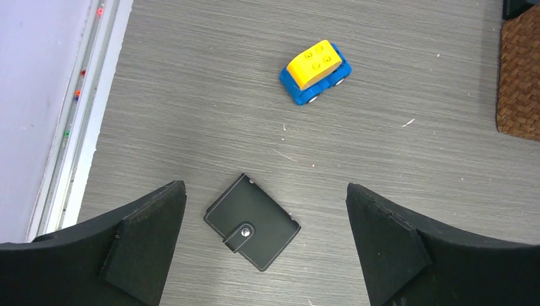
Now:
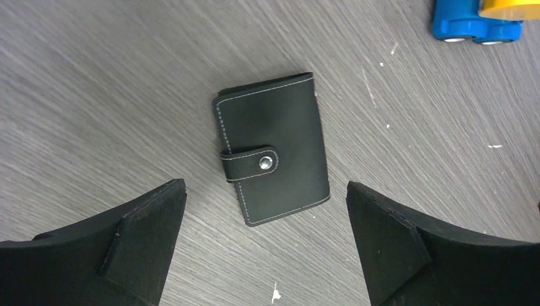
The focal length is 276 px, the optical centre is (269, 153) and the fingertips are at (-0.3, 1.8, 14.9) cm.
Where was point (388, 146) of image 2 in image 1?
[323, 175]
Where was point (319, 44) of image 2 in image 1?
[241, 156]
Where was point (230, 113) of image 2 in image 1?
[214, 218]
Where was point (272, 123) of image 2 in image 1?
[238, 210]
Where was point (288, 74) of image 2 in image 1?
[234, 180]
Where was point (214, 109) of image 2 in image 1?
[206, 221]
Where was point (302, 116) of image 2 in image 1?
[251, 196]
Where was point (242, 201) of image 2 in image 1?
[248, 259]
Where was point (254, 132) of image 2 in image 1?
[232, 220]
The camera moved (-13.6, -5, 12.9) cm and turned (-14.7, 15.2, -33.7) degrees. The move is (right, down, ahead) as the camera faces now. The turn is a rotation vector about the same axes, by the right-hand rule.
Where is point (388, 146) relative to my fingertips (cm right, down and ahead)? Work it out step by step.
Same point in image 1: (323, 175)
Lens distortion: small
Without the rotation = (323, 175) rotated by (14.7, -15.2, 33.7) degrees = (252, 113)
Shift in x = 252 - 388 = -136 px
Pixels from centre = 252 - 269 = -17 px
Depth = (focal length * move right - pixels from centre * move ahead) / shift = (276 * (-13.6) - (-17) * 12.9) / (-136) = (-3753.6 - (-219.3)) / (-136) = -3534.3 / (-136) = 26.0 cm
Right of the camera = (x - centre x) * depth / focal length = (388 - 269) * 26.0 / 276 = 11.2 cm
Down from the camera = (y - centre y) * depth / focal length = (146 - 153) * 26.0 / 276 = -0.7 cm
Offset = (right, down, depth) - fingertips = (11.2, -0.7, 26.0) - (-0.3, 1.8, 14.9) = (11.5, -2.5, 11.1) cm
Would closing now pinch that exact spot? no
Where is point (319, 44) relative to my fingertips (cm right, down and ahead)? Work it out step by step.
Same point in image 1: (241, 156)
Lens distortion: small
Without the rotation = (241, 156) rotated by (14.7, -15.2, 33.7) degrees = (190, 45)
Shift in x = 190 - 319 = -129 px
Pixels from centre = 190 - 269 = -79 px
Depth = (focal length * move right - pixels from centre * move ahead) / shift = (276 * (-13.6) - (-79) * 12.9) / (-129) = (-3753.6 - (-1019.1)) / (-129) = -2734.5 / (-129) = 21.2 cm
Right of the camera = (x - centre x) * depth / focal length = (319 - 269) * 21.2 / 276 = 3.8 cm
Down from the camera = (y - centre y) * depth / focal length = (44 - 153) * 21.2 / 276 = -8.4 cm
Offset = (right, down, depth) - fingertips = (3.8, -8.4, 21.2) - (-0.3, 1.8, 14.9) = (4.1, -10.2, 6.3) cm
Would closing now pinch that exact spot? no
